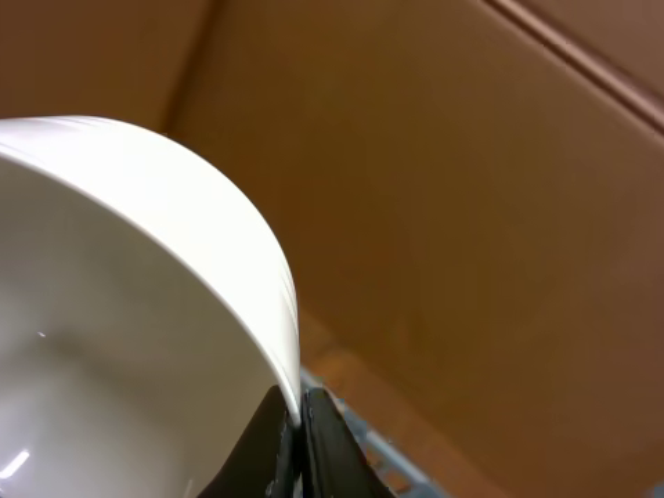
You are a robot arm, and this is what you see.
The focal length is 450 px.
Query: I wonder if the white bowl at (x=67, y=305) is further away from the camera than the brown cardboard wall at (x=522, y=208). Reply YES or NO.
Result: NO
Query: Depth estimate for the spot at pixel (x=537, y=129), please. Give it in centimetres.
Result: 47.5 centimetres
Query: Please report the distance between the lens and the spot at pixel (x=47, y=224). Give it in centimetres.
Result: 12.6 centimetres
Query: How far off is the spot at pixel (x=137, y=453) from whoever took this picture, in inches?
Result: 5.4 inches
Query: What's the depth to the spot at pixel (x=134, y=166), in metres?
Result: 0.094 metres
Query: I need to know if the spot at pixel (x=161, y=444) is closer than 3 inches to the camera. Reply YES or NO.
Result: NO
